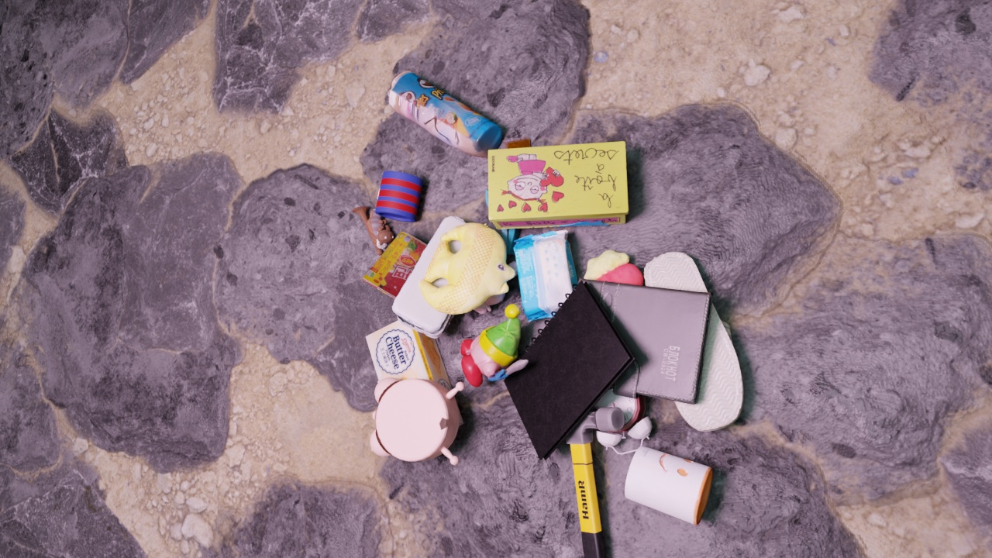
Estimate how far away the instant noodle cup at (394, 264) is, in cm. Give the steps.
Opposite edges: (412, 236), (378, 289)
Physical span ≈ 11.3 cm
Apparent span = √((412 − 378)² + (289 − 236)²) = 63 px
Focal length ≈ 710 px
Depth = focal length × physical span / apparent span = 710 × 11.3 / 63 = 127.3 cm
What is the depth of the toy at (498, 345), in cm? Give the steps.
Opposite edges: (460, 351), (521, 332)
Physical span ≈ 10.3 cm
Apparent span = √((521 − 460)² + (351 − 332)²) = 64 px
Depth = focal length × physical span / apparent span = 710 × 10.3 / 64 = 114.3 cm
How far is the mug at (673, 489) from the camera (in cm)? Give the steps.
Opposite edges: (627, 472), (708, 497)
Physical span ≈ 12.2 cm
Apparent span = √((708 − 627)² + (497 − 472)²) = 85 px
Depth = focal length × physical span / apparent span = 710 × 12.2 / 85 = 101.9 cm
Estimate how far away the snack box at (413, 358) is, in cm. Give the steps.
Opposite edges: (365, 336), (451, 386)
Physical span ≈ 17.2 cm
Apparent span = √((451 − 365)² + (386 − 336)²) = 99 px
Depth = focal length × physical span / apparent span = 710 × 17.2 / 99 = 123.4 cm
